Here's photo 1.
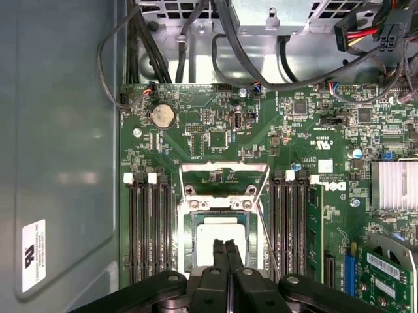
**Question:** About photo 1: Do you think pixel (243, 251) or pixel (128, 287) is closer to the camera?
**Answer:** pixel (128, 287)

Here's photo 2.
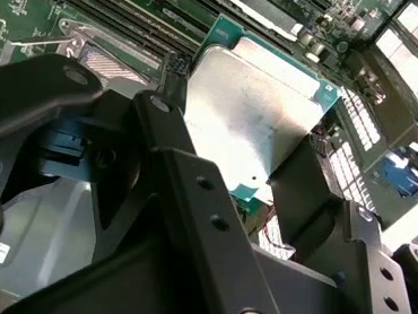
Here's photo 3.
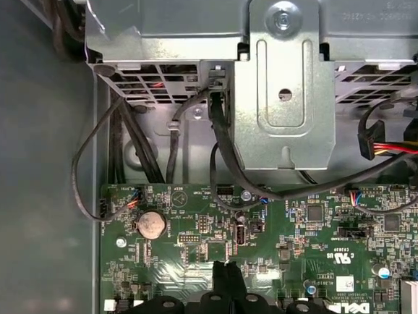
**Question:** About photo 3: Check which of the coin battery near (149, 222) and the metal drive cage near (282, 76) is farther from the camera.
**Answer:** the coin battery

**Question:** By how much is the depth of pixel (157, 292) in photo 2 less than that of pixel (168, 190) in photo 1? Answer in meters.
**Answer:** 0.160 m

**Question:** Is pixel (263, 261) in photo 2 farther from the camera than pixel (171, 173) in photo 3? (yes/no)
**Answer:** no

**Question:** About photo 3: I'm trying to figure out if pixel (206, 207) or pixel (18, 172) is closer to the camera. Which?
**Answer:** pixel (18, 172)

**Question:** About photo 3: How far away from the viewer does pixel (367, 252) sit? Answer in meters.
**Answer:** around 0.217 m

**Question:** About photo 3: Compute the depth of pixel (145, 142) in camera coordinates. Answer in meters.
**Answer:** around 0.228 m

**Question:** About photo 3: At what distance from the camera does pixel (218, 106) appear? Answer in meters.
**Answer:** around 0.157 m

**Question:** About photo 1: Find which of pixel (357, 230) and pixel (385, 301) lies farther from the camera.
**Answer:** pixel (357, 230)

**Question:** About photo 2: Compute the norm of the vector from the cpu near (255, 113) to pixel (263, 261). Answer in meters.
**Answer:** around 0.068 m

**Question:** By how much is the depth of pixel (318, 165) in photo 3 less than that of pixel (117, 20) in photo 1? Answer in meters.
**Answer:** 0.088 m

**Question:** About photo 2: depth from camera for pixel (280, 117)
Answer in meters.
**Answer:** around 0.149 m

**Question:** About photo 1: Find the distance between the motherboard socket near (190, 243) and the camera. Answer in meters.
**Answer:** around 0.233 m

